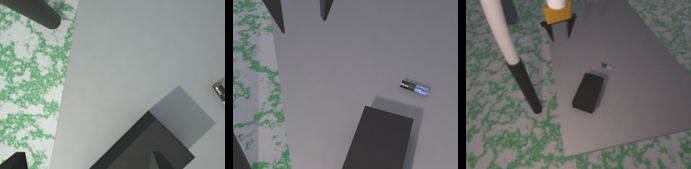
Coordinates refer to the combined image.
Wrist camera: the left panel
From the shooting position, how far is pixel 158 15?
13.24 inches

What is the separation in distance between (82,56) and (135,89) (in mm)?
117

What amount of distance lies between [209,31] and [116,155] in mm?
284

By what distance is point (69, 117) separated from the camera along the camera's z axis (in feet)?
1.166

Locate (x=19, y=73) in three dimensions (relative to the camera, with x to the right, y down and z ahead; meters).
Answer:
(-0.478, -0.057, 0.947)

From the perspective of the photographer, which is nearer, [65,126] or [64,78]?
[65,126]

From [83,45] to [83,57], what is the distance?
21 millimetres

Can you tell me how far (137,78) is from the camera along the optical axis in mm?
352

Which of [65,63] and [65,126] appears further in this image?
[65,63]

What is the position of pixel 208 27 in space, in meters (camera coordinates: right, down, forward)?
(0.179, -0.106, 0.345)

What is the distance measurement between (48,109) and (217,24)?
872mm

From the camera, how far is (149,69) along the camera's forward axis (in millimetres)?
350

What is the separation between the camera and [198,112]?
14.52 inches

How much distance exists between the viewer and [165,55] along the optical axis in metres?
0.348

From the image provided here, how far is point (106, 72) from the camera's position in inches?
13.64

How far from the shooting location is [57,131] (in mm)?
358
